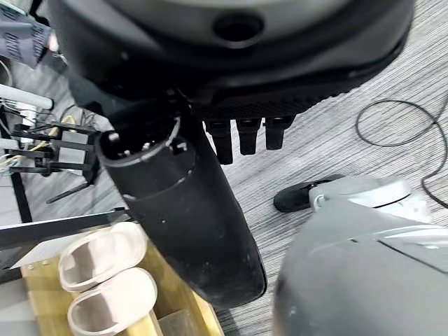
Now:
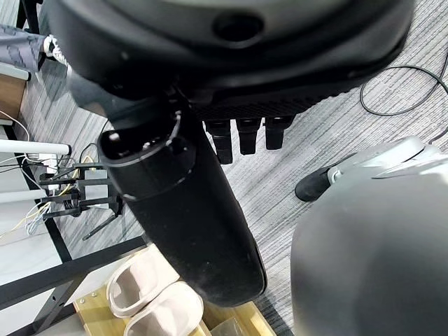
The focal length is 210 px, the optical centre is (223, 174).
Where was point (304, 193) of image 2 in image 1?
[282, 204]
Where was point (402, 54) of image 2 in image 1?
[405, 90]
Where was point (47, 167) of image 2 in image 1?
[24, 118]
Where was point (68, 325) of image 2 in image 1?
[12, 289]
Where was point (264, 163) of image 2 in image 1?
[250, 165]
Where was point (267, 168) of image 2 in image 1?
[252, 171]
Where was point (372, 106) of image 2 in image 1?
[365, 133]
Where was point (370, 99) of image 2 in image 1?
[364, 127]
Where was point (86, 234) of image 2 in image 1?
[52, 197]
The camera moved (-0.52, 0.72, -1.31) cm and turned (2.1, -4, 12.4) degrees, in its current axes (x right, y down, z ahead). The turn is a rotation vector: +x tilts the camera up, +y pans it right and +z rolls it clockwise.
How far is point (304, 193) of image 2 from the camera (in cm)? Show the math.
Same point in image 1: (282, 204)
Lens distortion: small
With the camera's turn undone = (282, 204) rotated by (-2.1, 4, -12.4) degrees = (304, 197)
Parallax in y = 197 − 193 = 4 px, too small to triangulate
Depth by eye ≈ 58.1 cm
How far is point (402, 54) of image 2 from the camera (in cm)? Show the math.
Same point in image 1: (405, 90)
Lens distortion: small
With the camera's turn undone = (405, 90) rotated by (-2.1, 4, -12.4) degrees = (405, 54)
Parallax in x = 405 − 402 = 3 px, too small to triangulate
Depth by eye ≈ 49.4 cm
